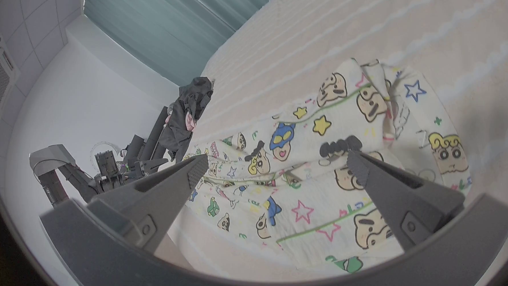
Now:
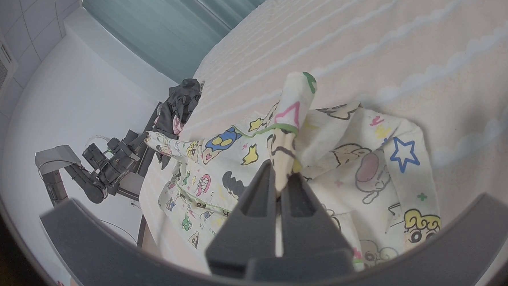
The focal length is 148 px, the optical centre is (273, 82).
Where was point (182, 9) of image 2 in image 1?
[185, 13]
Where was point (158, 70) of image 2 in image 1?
[161, 75]
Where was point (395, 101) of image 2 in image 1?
[403, 61]
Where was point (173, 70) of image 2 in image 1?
[177, 75]
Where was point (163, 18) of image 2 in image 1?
[166, 23]
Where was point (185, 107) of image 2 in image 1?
[198, 103]
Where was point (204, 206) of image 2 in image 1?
[233, 184]
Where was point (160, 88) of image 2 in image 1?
[163, 92]
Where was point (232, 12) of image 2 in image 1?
[235, 14]
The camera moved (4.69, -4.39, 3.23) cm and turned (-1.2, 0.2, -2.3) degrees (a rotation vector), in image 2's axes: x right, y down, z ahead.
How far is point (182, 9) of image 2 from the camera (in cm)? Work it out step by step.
Match in image 1: (185, 13)
Lens distortion: too large to triangulate
Depth ≈ 140.1 cm
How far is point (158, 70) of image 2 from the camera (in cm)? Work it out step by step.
Match in image 1: (161, 75)
Lens distortion: too large to triangulate
Depth ≈ 218.0 cm
